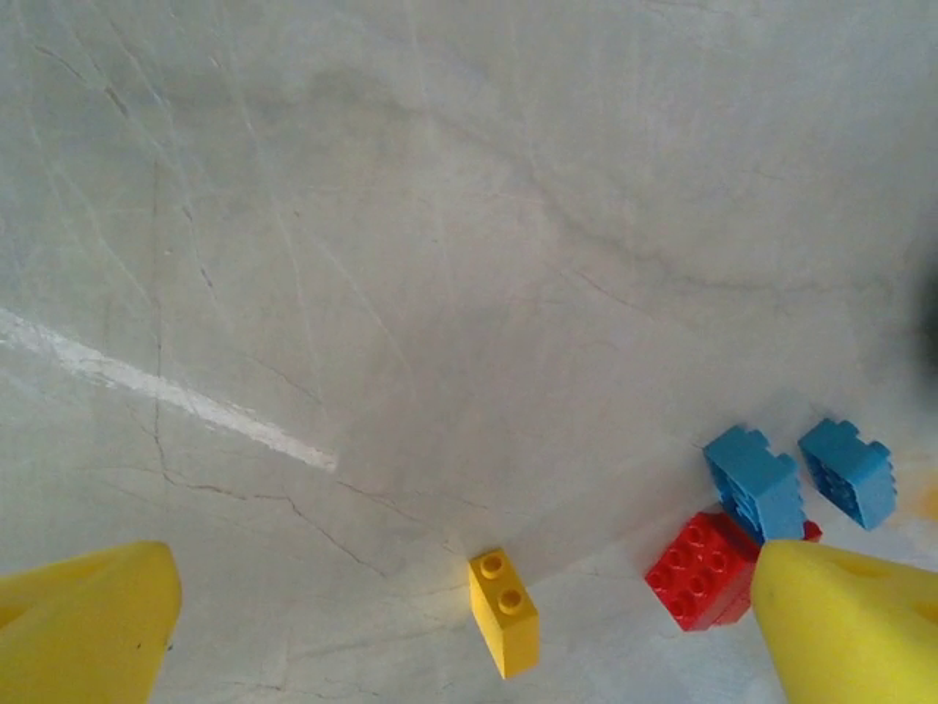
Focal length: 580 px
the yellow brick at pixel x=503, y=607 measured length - 4.8 cm
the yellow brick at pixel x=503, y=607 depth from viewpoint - 21.2 cm
